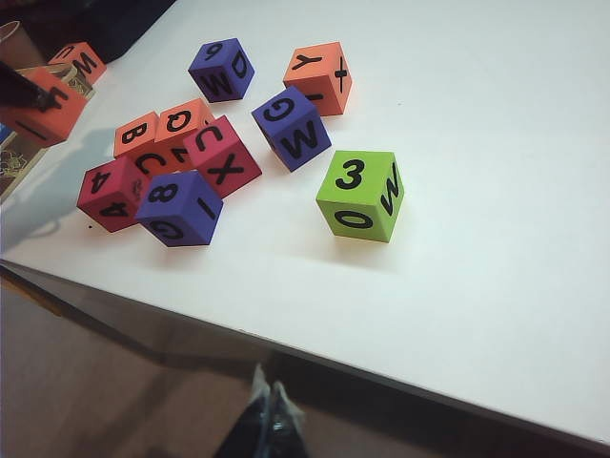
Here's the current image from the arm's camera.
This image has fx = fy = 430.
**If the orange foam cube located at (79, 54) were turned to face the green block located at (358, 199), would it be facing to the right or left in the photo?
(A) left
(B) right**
B

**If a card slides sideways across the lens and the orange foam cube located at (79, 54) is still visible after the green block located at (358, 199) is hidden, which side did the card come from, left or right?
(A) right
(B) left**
A

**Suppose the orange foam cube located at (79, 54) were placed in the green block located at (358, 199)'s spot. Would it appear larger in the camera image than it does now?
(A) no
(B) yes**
B

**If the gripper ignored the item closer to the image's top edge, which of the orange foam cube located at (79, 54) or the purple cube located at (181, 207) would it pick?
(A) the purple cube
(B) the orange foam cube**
A

